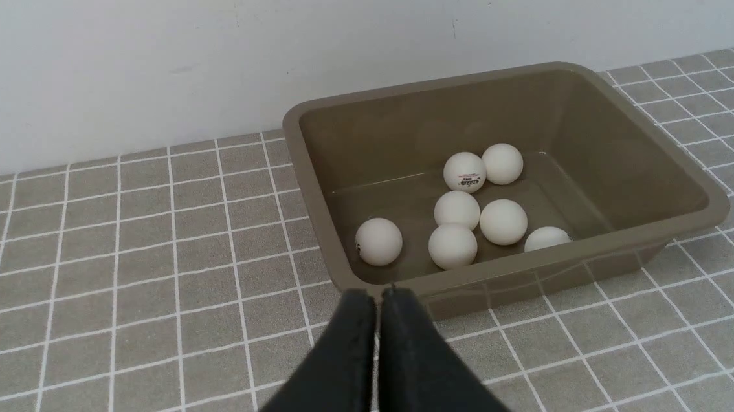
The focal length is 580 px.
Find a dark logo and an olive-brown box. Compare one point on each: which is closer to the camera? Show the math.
Dark logo: pixel (467, 182), depth ~ 54.7 cm
Olive-brown box: pixel (699, 212), depth ~ 41.4 cm
Compare the depths: 41.4 < 54.7
Closer to the camera: olive-brown box
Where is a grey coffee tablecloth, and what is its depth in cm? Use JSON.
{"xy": [142, 257], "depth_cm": 49.6}
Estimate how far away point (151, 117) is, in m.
0.58
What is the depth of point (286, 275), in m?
0.49
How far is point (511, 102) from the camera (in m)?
0.55
